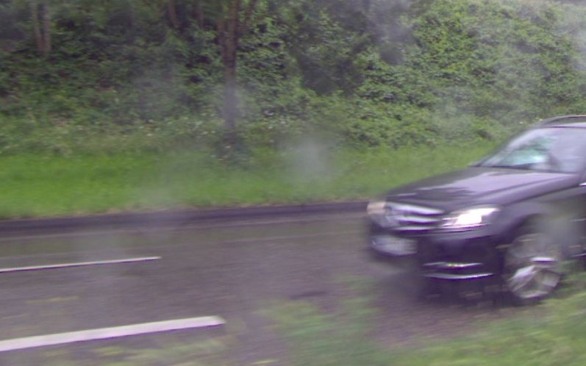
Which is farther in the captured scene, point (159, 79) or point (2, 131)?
point (159, 79)

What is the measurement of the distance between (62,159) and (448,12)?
59.2 feet

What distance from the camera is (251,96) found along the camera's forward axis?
21.5 meters

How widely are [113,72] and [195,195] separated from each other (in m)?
10.7

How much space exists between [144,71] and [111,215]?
37.8 ft

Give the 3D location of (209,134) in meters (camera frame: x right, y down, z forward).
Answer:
(-1.98, -1.15, 18.21)

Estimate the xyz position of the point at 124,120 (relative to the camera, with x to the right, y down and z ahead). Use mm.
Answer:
(-3837, -1422, 17490)

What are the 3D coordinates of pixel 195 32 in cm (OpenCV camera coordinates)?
(-304, -459, 2334)

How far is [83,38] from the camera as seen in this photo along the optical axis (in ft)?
73.2

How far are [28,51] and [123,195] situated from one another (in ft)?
37.9

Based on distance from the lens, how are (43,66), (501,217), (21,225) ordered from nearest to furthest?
(501,217) → (21,225) → (43,66)

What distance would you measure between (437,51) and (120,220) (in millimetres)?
17467

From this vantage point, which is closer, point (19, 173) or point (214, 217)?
point (214, 217)

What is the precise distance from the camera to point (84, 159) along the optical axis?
51.1 ft

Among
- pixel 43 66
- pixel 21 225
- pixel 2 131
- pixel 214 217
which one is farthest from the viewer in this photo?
pixel 43 66

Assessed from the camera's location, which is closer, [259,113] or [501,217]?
[501,217]

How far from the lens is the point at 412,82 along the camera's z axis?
24.0 m

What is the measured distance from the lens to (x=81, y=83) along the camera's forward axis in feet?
68.4

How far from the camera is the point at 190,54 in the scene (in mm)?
22866

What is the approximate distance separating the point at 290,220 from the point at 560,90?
55.7 ft

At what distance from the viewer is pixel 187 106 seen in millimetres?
21333

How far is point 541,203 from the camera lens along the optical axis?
5717mm

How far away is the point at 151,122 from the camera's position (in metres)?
20.2
